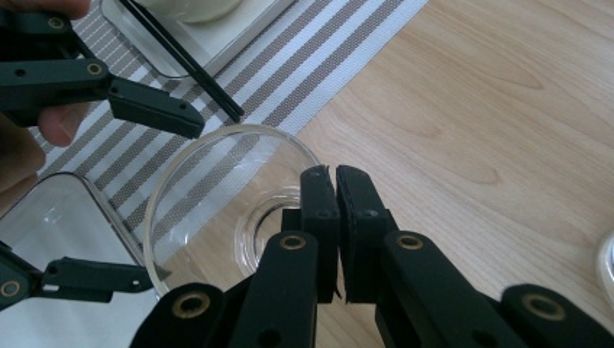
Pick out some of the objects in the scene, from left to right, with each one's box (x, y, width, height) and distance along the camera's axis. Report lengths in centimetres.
- striped placemat: [33, 0, 394, 239], 22.9 cm
- white rectangular tray: [101, 0, 193, 77], 24.8 cm
- black chopstick: [119, 0, 126, 123], 23.0 cm

